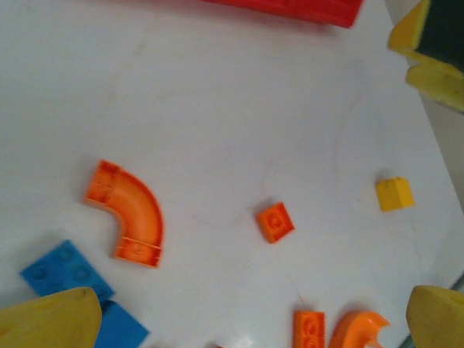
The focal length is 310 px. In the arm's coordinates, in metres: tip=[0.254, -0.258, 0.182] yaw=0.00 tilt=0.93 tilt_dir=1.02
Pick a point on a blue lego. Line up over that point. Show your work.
Blue lego: at (63, 270)
Going straight down, the gripper lands at: (123, 294)
Error right in the image ≈ -0.042 m
Error up in the image ≈ 0.015 m
Image right, in the arm's axes = (cos(yaw), sin(yaw)) = (cos(0.00), sin(0.00)) = (1.000, 0.000)
Image up, in the arm's axes = (-sin(yaw), cos(yaw)) = (0.000, 1.000)
Move = error right · image right + error up · image up = -0.042 · (1.000, 0.000) + 0.015 · (0.000, 1.000) = (-0.042, 0.015) m
Goal = tip + move = (0.254, -0.258) + (-0.042, 0.015) = (0.212, -0.243) m
Distance to move = √((-0.042)² + 0.015²) = 0.045 m
Lined up before moving (within 0.02 m)? 0.045 ≥ 0.02, so no
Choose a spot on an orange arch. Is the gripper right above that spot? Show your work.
Orange arch: at (115, 192)
Going straight down, the gripper lands at: (123, 294)
Error right in the image ≈ -0.015 m
Error up in the image ≈ 0.072 m
Image right, in the arm's axes = (cos(yaw), sin(yaw)) = (cos(0.00), sin(0.00)) = (1.000, 0.000)
Image up, in the arm's axes = (-sin(yaw), cos(yaw)) = (0.000, 1.000)
Move = error right · image right + error up · image up = -0.015 · (1.000, 0.000) + 0.072 · (0.000, 1.000) = (-0.015, 0.072) m
Goal = tip + move = (0.254, -0.258) + (-0.015, 0.072) = (0.239, -0.186) m
Distance to move = √((-0.015)² + 0.072²) = 0.074 m
Lined up (within 0.02 m)? 0.074 ≥ 0.02, so no
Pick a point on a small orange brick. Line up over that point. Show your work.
Small orange brick: at (274, 220)
Going straight down, the gripper lands at: (123, 294)
Error right in the image ≈ 0.136 m
Error up in the image ≈ 0.068 m
Image right, in the arm's axes = (cos(yaw), sin(yaw)) = (cos(0.00), sin(0.00)) = (1.000, 0.000)
Image up, in the arm's axes = (-sin(yaw), cos(yaw)) = (0.000, 1.000)
Move = error right · image right + error up · image up = 0.136 · (1.000, 0.000) + 0.068 · (0.000, 1.000) = (0.136, 0.068) m
Goal = tip + move = (0.254, -0.258) + (0.136, 0.068) = (0.390, -0.190) m
Distance to move = √(0.136² + 0.068²) = 0.152 m
Lined up before moving (within 0.02 m)? 0.152 ≥ 0.02, so no
